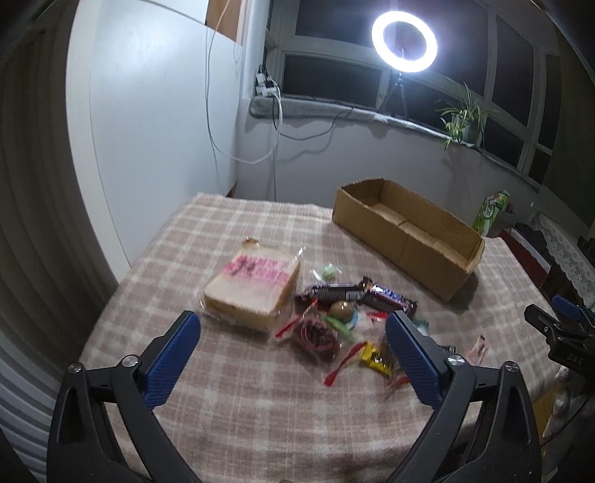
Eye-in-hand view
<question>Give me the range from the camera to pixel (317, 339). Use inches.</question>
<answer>7.5</answer>
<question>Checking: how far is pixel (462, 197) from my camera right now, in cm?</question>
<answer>79.8</answer>
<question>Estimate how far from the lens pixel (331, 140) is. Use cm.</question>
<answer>73.4</answer>
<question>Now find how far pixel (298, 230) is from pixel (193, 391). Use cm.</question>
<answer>28.4</answer>
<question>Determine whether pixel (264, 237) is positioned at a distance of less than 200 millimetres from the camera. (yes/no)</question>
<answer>No.</answer>
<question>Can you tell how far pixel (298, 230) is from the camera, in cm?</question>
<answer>37.7</answer>
